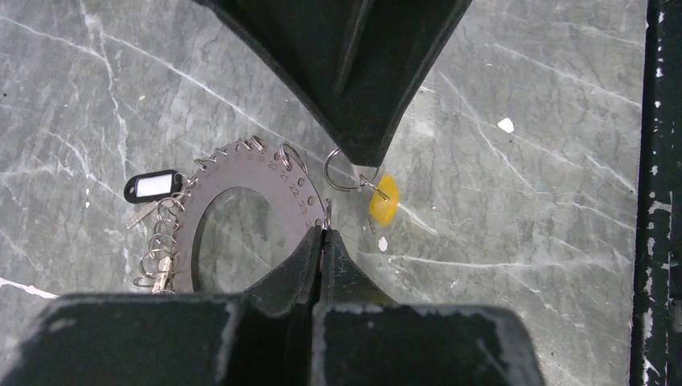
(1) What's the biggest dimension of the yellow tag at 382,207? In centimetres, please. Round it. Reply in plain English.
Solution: Best guess, 3 centimetres.
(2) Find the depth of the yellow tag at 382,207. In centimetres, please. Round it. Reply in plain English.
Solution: It's 22 centimetres away.
